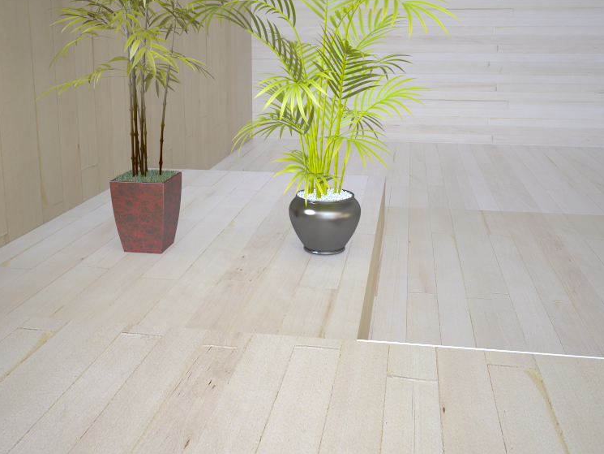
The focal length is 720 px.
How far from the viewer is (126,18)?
2.38 metres

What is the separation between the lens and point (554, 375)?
1.73m

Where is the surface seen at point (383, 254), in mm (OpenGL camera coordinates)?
(386, -128, -3427)

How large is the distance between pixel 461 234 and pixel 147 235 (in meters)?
1.83

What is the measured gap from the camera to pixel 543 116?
6.35m

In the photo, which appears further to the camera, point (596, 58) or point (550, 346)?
point (596, 58)

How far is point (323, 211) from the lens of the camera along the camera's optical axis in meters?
2.46

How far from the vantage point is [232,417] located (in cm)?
154

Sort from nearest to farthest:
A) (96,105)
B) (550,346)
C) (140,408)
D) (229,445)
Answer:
1. (229,445)
2. (140,408)
3. (550,346)
4. (96,105)

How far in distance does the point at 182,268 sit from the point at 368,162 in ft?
11.2

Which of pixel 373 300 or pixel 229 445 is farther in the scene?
pixel 373 300

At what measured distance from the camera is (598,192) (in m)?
4.69

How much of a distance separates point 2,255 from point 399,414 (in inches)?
64.3

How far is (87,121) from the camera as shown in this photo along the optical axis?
3281 mm

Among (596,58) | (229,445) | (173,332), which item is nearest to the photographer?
(229,445)

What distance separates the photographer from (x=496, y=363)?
1.78 metres

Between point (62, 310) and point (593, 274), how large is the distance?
2242 millimetres

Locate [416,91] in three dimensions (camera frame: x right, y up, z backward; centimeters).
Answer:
(104, 123, -645)

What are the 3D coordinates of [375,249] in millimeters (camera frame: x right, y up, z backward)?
(296, -89, -2912)

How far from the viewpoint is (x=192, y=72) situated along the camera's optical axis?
482 centimetres

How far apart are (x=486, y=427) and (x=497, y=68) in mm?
5288

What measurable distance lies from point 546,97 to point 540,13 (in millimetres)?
733

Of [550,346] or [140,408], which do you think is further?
[550,346]
